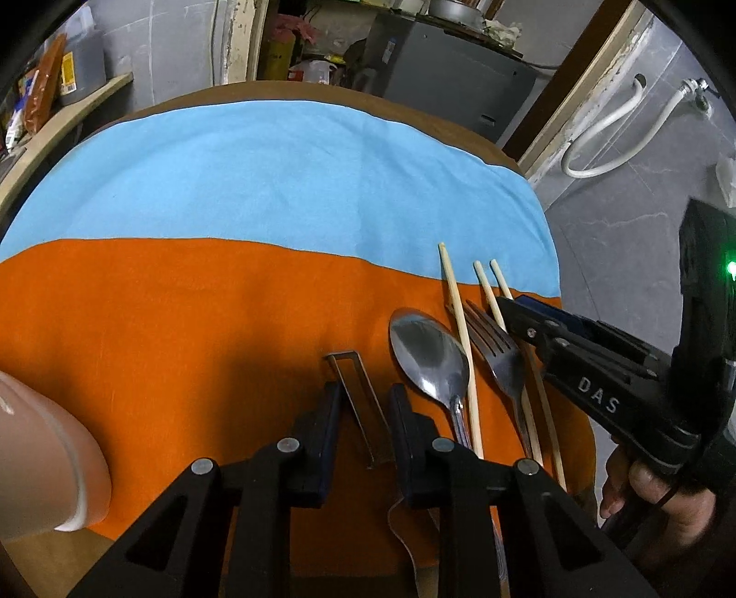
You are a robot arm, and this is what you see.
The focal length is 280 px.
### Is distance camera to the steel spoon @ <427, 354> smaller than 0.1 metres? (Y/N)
N

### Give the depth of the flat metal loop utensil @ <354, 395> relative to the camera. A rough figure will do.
The flat metal loop utensil @ <354, 395> sits about 0.12 metres away.

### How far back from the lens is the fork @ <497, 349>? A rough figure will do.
Roughly 0.14 metres.

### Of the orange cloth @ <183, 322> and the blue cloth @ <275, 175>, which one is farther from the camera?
The blue cloth is further.

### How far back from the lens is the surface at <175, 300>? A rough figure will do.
I'd estimate 0.11 metres.

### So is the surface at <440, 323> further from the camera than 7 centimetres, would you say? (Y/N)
Y

